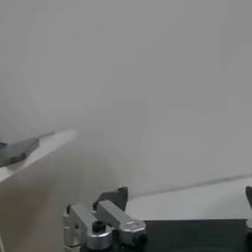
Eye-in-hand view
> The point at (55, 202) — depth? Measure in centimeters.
85.4 cm
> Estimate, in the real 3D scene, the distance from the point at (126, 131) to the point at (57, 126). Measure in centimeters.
19.0 cm
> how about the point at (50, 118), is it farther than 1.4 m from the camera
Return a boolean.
false
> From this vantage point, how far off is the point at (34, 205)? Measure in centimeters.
87.6 cm
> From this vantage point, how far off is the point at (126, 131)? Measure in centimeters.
75.1 cm
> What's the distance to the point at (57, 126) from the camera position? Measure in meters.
0.807 m
